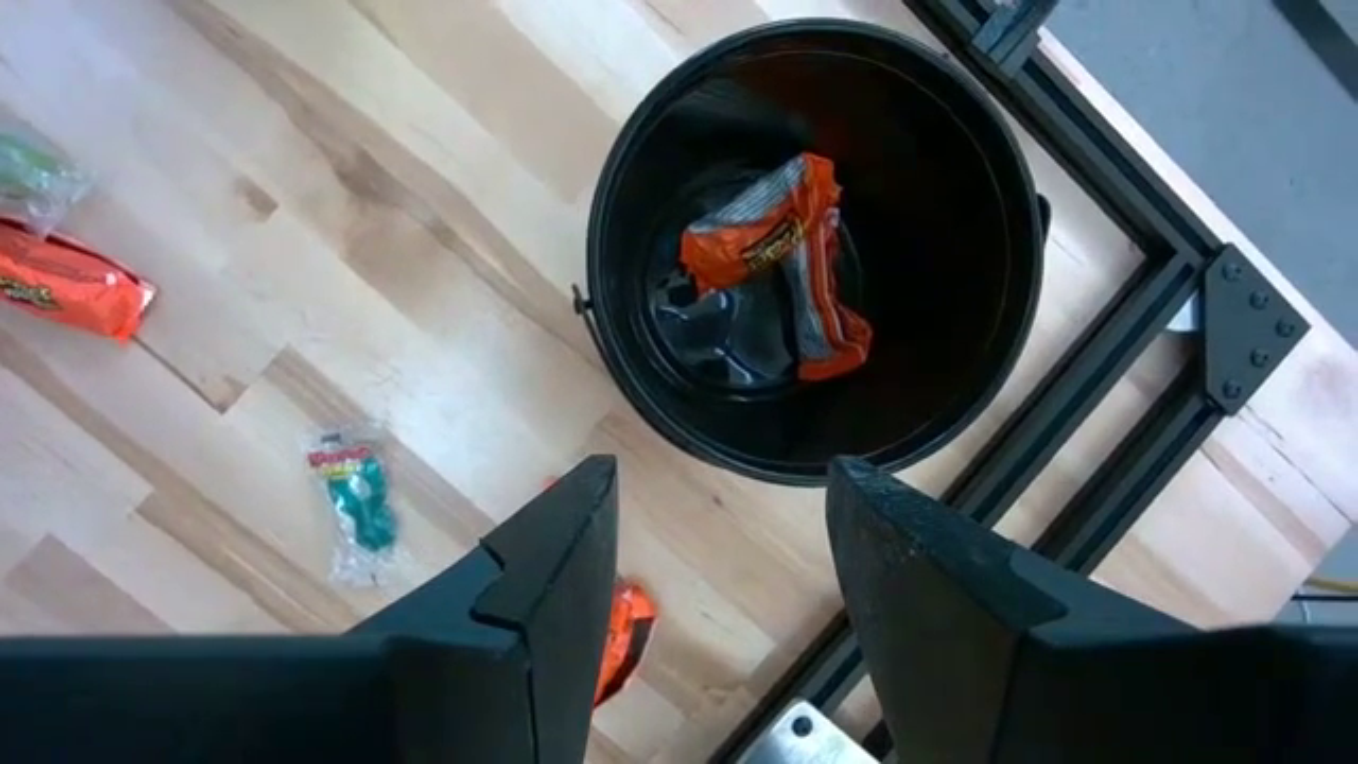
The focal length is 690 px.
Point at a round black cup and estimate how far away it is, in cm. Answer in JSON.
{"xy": [817, 85], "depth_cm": 24.5}
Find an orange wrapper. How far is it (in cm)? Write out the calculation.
Location: (64, 283)
Opposite edges: (58, 321), (81, 244)
Apparent size = √((81 − 58)² + (321 − 244)²) = 80 px
Actual size ≈ 3.5 cm
Distance from the camera = focal length × actual size / apparent size = 690 × 3.5 / 80 = 30.2 cm
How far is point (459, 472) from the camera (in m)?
0.32
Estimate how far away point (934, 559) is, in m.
0.07
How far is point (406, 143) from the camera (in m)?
0.31
